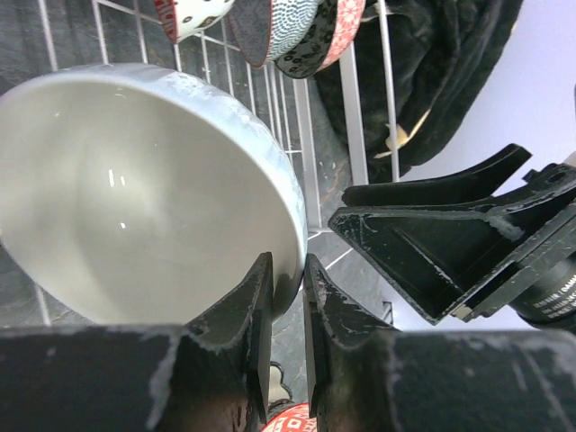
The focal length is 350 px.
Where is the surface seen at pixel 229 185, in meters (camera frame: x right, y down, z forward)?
(-0.027, -0.012, 0.145)

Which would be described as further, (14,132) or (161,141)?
(161,141)

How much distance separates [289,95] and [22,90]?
369 millimetres

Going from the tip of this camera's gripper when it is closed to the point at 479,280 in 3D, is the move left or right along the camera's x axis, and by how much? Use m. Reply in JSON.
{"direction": "right", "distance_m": 0.098}

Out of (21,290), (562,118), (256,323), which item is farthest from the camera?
(562,118)

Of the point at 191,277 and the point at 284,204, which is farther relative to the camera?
the point at 191,277

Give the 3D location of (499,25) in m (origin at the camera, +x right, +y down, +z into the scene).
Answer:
(0.283, -0.260, 0.476)

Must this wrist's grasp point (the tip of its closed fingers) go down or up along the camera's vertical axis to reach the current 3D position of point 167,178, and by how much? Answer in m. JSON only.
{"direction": "up", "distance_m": 0.035}

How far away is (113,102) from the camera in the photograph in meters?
0.11

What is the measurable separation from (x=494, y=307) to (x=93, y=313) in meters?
0.20

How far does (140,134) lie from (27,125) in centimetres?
3.4

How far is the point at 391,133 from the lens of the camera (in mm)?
318

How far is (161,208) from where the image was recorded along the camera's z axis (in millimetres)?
159

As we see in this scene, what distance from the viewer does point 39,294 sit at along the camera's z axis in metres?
0.19

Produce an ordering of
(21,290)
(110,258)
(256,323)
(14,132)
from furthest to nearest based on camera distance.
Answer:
(21,290)
(110,258)
(14,132)
(256,323)

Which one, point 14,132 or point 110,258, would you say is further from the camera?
point 110,258

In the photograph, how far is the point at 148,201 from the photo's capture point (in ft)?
0.51

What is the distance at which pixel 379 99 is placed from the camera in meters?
0.46

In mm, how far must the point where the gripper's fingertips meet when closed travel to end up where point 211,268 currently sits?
40

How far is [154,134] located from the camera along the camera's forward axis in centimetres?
12.8

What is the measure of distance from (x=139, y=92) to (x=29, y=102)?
0.03 meters

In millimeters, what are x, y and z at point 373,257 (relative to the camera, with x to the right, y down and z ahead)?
(45, 24, 201)

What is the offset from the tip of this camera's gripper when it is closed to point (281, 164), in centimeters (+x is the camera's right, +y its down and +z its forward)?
(-0.2, -3.8, -2.2)

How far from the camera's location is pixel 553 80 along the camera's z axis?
1.865 feet

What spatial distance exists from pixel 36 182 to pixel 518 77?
701 millimetres

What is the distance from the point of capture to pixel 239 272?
16.3 cm

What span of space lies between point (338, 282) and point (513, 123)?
415 millimetres
